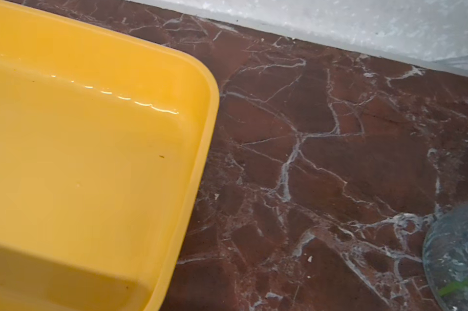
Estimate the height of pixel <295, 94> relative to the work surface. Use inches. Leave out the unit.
0.0
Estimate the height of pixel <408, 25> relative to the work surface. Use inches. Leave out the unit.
0.9
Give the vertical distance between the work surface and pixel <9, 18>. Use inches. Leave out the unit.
2.4
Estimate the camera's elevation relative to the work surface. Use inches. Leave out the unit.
11.8
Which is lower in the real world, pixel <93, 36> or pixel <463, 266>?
pixel <463, 266>
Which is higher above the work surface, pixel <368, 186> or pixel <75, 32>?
pixel <75, 32>
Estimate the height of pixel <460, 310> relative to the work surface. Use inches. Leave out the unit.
0.6
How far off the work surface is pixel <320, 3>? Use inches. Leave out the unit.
1.0
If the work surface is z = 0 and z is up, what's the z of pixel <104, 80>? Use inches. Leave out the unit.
0.8
